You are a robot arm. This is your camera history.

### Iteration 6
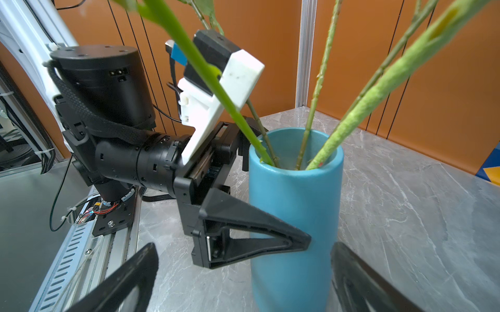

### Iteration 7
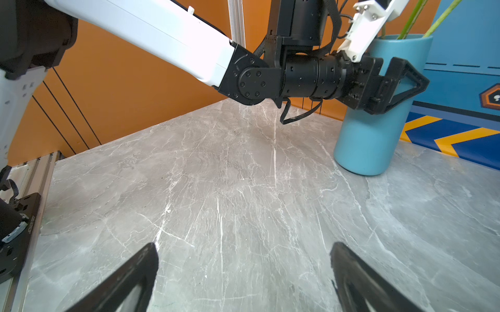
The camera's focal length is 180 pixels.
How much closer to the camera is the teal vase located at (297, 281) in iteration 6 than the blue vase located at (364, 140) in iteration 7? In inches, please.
6.3 in
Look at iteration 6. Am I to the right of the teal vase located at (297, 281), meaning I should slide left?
no
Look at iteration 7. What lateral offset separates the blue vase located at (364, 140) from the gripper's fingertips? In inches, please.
right by 8.5 in
